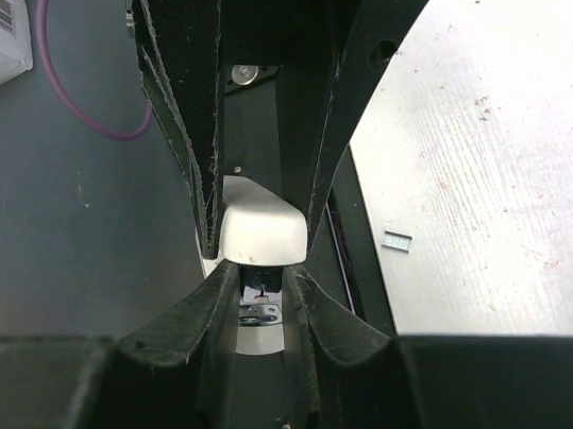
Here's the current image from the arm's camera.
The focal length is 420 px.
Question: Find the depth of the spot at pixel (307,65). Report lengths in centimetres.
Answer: 14.2 centimetres

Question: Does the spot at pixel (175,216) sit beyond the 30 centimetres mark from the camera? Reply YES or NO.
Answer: YES

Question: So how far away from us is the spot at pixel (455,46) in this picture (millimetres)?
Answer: 382 millimetres

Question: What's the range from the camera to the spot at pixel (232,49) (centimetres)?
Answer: 15.9 centimetres

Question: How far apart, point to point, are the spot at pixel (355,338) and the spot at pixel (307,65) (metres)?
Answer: 0.097 metres

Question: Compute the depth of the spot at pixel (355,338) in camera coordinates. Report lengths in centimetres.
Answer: 7.9 centimetres

